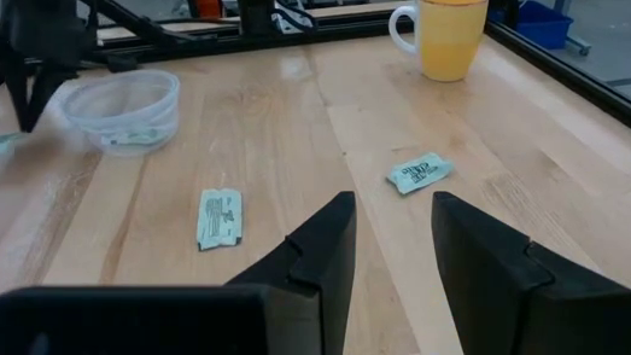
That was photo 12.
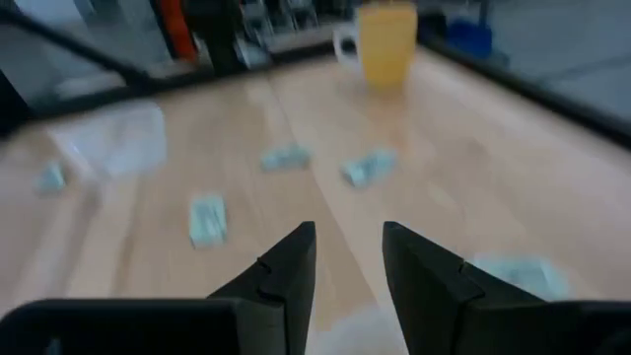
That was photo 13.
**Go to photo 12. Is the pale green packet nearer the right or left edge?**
right

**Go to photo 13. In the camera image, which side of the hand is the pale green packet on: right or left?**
left

